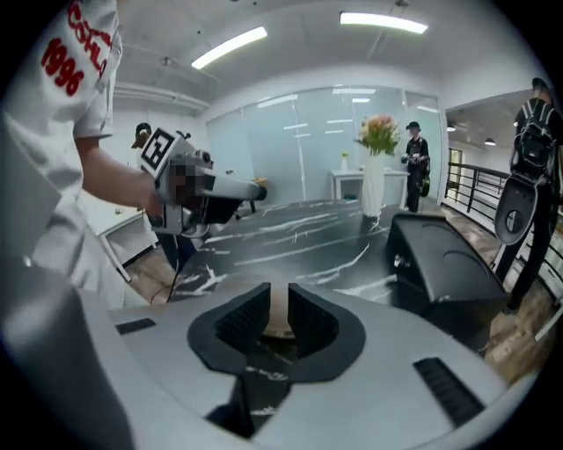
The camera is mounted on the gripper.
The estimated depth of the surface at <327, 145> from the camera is two hundred twenty-seven centimetres.
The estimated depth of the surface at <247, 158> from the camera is two hundred seventy-eight centimetres.
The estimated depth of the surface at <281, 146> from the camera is two hundred fifty-one centimetres.
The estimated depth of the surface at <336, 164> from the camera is two hundred thirty-eight centimetres.
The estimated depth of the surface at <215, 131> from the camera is two hundred sixty-eight centimetres.
